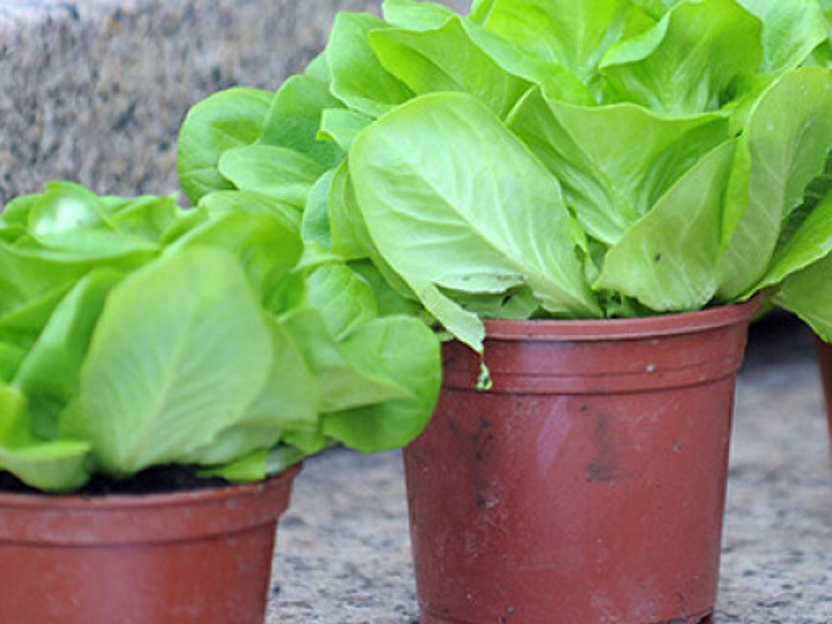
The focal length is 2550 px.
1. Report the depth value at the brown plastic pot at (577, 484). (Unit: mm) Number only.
873
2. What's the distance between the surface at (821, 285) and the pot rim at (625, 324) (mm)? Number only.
85
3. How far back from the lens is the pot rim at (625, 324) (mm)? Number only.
859
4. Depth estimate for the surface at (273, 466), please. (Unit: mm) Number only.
798
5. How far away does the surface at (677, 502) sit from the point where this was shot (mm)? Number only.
886
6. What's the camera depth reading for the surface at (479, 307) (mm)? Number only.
872
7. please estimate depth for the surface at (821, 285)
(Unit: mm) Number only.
902
